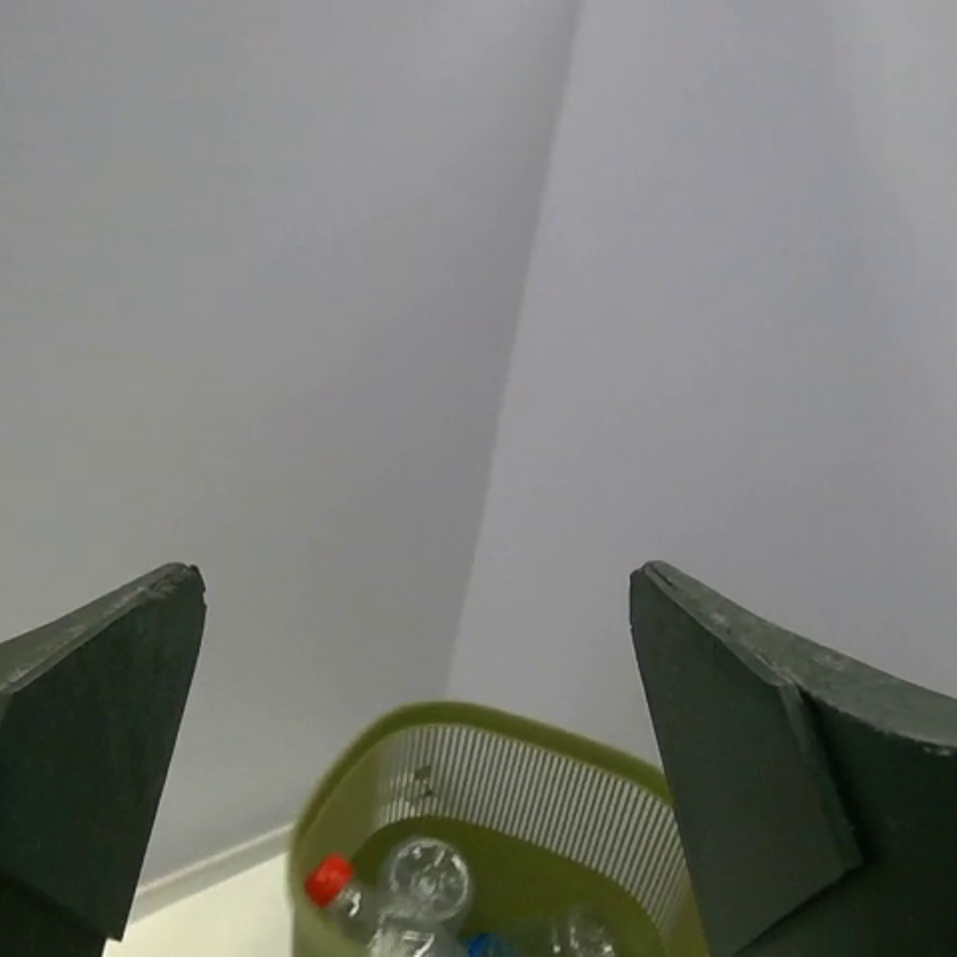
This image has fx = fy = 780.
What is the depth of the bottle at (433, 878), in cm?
49.8
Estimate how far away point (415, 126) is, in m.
0.605
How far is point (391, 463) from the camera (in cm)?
74.0
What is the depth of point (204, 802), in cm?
76.3
